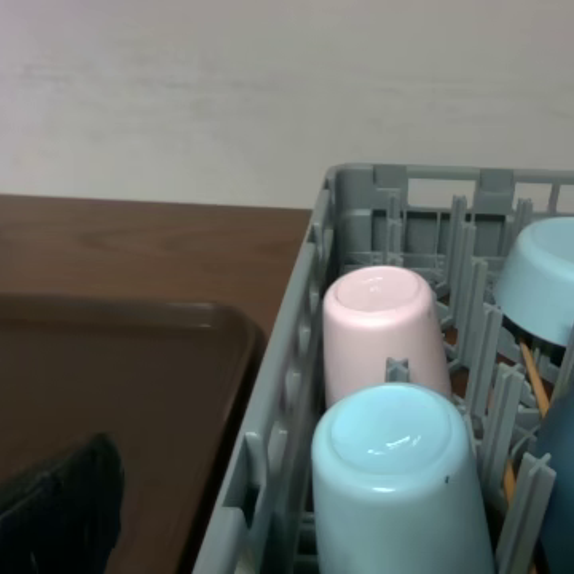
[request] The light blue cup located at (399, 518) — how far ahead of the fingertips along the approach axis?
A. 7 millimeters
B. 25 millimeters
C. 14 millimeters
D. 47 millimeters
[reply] D
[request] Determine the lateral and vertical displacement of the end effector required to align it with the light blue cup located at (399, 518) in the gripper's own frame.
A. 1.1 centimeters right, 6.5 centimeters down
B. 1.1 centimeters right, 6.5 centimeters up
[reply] A
